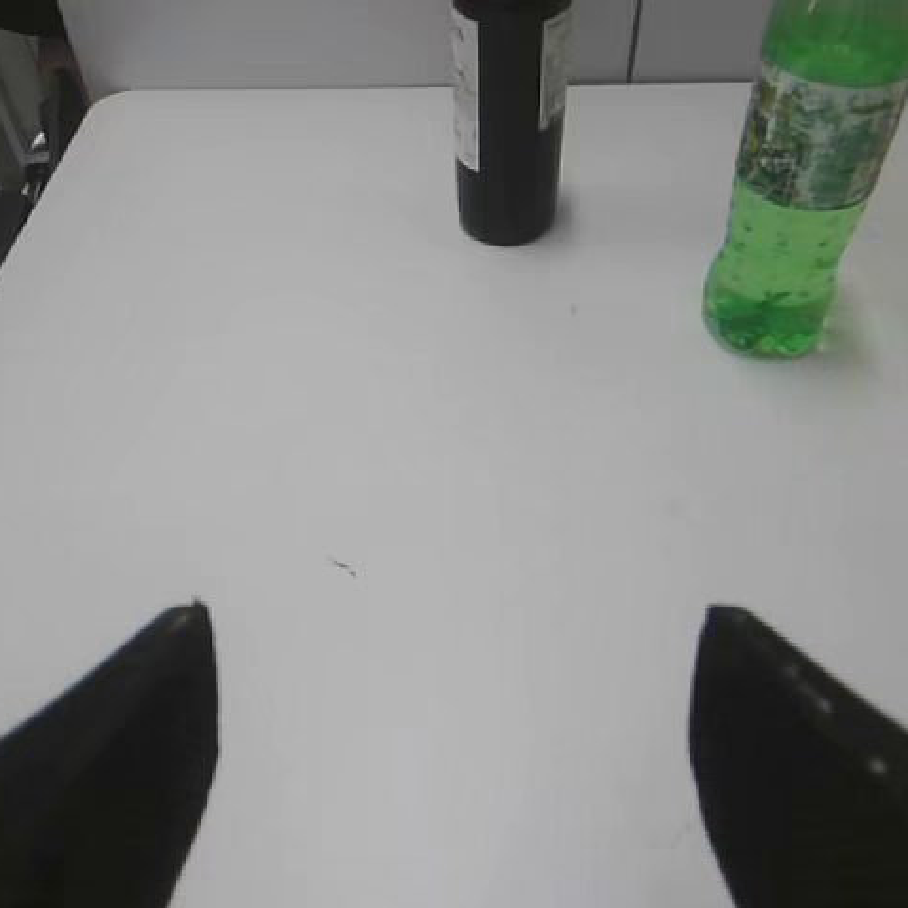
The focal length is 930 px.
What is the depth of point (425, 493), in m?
0.404
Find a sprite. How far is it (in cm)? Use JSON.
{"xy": [799, 181], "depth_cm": 37.9}
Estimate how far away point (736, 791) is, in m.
0.104
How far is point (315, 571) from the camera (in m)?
0.377
